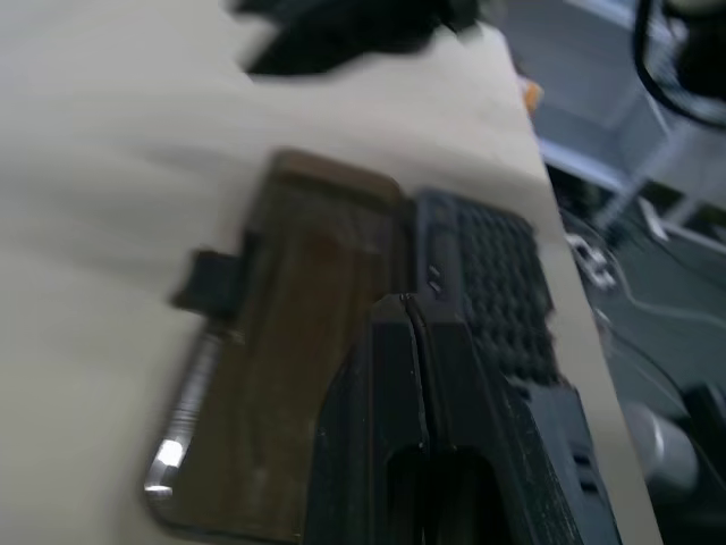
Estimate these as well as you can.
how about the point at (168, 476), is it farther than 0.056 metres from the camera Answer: Yes.
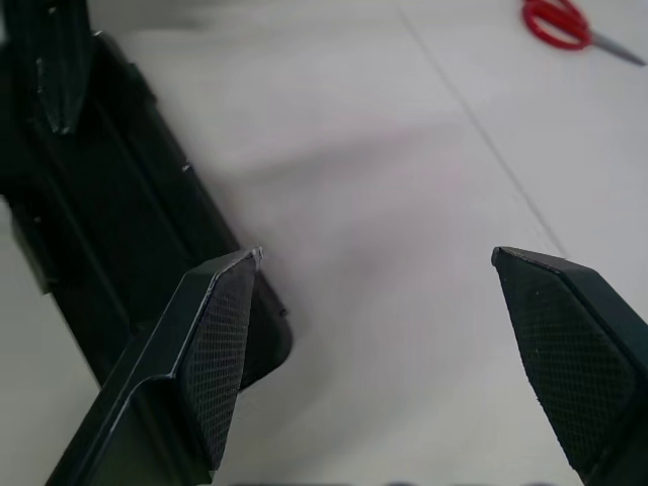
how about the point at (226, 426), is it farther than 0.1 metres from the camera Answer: No.
